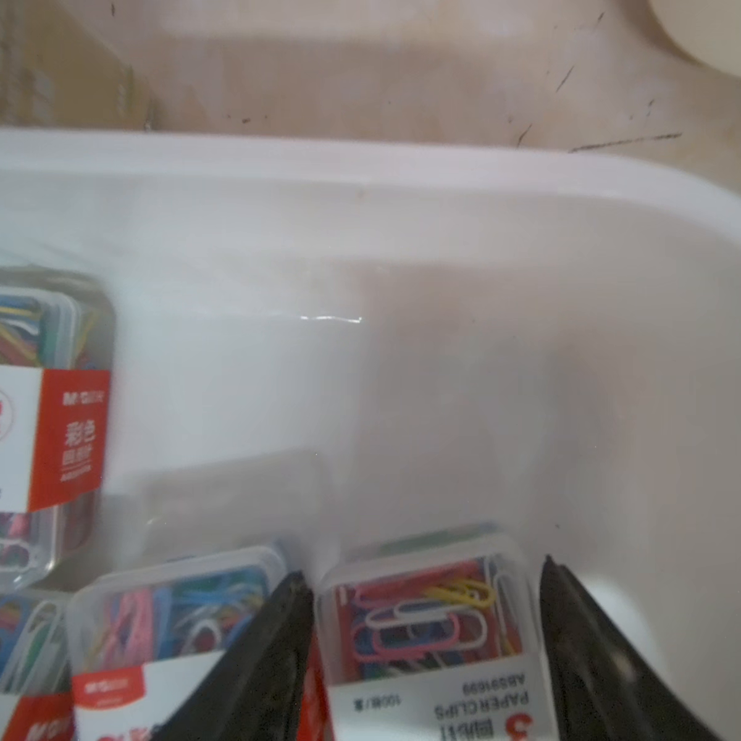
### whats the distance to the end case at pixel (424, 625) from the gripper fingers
9mm

